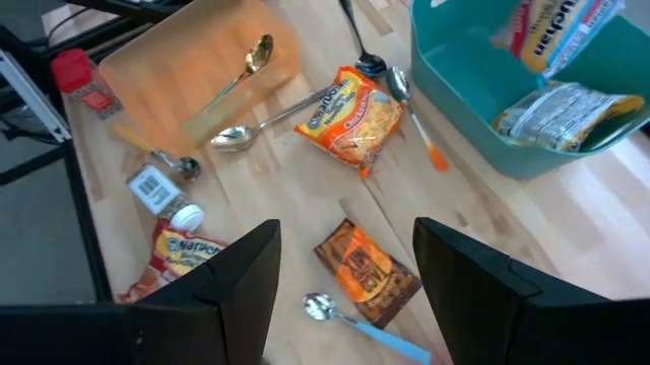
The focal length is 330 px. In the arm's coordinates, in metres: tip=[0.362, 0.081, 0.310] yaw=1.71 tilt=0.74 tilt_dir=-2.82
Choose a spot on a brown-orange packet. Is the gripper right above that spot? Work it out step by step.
Brown-orange packet: pixel (367, 266)
Where the gripper would land: (373, 288)
Error right in the image ~ -0.006 m
Error up in the image ~ 0.026 m
Image right, in the arm's axes = (cos(yaw), sin(yaw)) = (cos(1.71), sin(1.71)) = (-0.139, 0.990)
Image up, in the arm's axes = (-sin(yaw), cos(yaw)) = (-0.990, -0.139)
Move = error right * image right + error up * image up = -0.006 * (-0.139, 0.990) + 0.026 * (-0.990, -0.139) = (-0.025, -0.010) m
Target = tip + move = (0.362, 0.081) + (-0.025, -0.010) = (0.337, 0.071) m
Distance to move = sqrt((-0.025)**2 + (-0.010)**2) = 0.027 m
Lined up (within 0.02 m)? 0.027 >= 0.02, so no
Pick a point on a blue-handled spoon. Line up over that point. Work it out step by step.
Blue-handled spoon: pixel (349, 316)
Where the gripper would land: (373, 288)
Error right in the image ~ -0.030 m
Error up in the image ~ -0.032 m
Image right, in the arm's axes = (cos(yaw), sin(yaw)) = (cos(1.71), sin(1.71)) = (-0.139, 0.990)
Image up, in the arm's axes = (-sin(yaw), cos(yaw)) = (-0.990, -0.139)
Move = error right * image right + error up * image up = -0.030 * (-0.139, 0.990) + (-0.032) * (-0.990, -0.139) = (0.036, -0.025) m
Target = tip + move = (0.362, 0.081) + (0.036, -0.025) = (0.398, 0.056) m
Distance to move = sqrt(0.036**2 + (-0.025)**2) = 0.044 m
Already lined up (within 0.02 m)? 0.044 >= 0.02, so no
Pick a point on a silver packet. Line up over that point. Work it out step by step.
Silver packet: pixel (564, 112)
Where the gripper would land: (373, 288)
Error right in the image ~ 0.230 m
Error up in the image ~ 0.191 m
Image right, in the arm's axes = (cos(yaw), sin(yaw)) = (cos(1.71), sin(1.71)) = (-0.139, 0.990)
Image up, in the arm's axes = (-sin(yaw), cos(yaw)) = (-0.990, -0.139)
Move = error right * image right + error up * image up = 0.230 * (-0.139, 0.990) + 0.191 * (-0.990, -0.139) = (-0.221, 0.201) m
Target = tip + move = (0.362, 0.081) + (-0.221, 0.201) = (0.141, 0.282) m
Distance to move = sqrt((-0.221)**2 + 0.201**2) = 0.299 m
Already lined up (within 0.02 m)? 0.299 >= 0.02, so no
